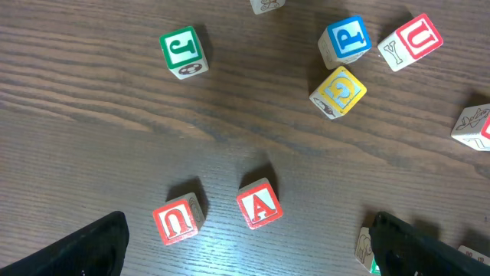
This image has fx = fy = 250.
Nudging the wooden cube at <179, 217> sideways with fingers on its right side in the camera's view: toward the gripper or away from the gripper? away from the gripper
A point one quarter of the way from the block at <416, 38> toward the wooden cube at <179, 217> lies on which side of the block at <416, 38>, right or left? left
If horizontal pixel positions are counted from the image's left edge, is the block at <416, 38>'s value larger or smaller than the gripper's? larger
